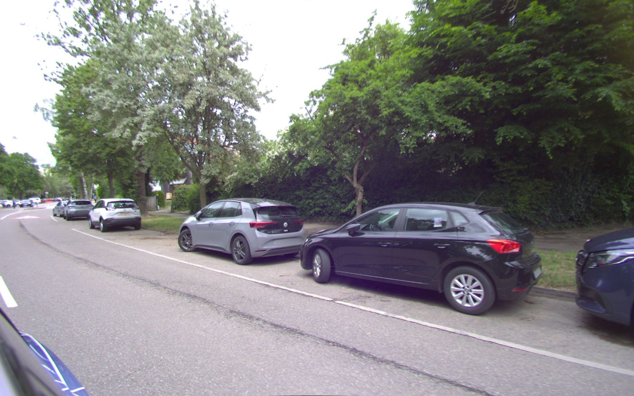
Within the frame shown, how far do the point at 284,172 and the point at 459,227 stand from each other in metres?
11.2

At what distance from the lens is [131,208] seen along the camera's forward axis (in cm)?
1606

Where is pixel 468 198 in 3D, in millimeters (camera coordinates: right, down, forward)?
(5023, 61, 10575)

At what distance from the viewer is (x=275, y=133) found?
1616cm

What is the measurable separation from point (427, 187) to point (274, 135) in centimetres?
796

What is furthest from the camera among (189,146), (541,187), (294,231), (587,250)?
(189,146)

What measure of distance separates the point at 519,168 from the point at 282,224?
7.47 m

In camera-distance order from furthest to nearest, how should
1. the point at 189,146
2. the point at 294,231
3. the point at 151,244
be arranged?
the point at 189,146 > the point at 151,244 > the point at 294,231

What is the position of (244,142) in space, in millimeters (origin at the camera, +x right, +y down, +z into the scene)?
(-2976, -2332, 14490)

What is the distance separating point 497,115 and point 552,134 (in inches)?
99.4

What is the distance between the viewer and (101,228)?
15688 mm

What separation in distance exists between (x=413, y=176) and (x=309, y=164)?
15.1 ft

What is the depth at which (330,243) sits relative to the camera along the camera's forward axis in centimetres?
955

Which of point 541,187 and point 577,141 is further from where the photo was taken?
point 541,187

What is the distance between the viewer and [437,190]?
11418 mm

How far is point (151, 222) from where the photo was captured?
19.2 m

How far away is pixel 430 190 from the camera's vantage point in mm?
11479

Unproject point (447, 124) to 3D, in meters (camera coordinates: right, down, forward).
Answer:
(3.58, -1.85, 8.70)

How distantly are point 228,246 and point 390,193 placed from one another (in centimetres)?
689

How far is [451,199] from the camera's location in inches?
430

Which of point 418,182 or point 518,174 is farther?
point 418,182

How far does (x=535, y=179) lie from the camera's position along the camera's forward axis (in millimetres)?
10275
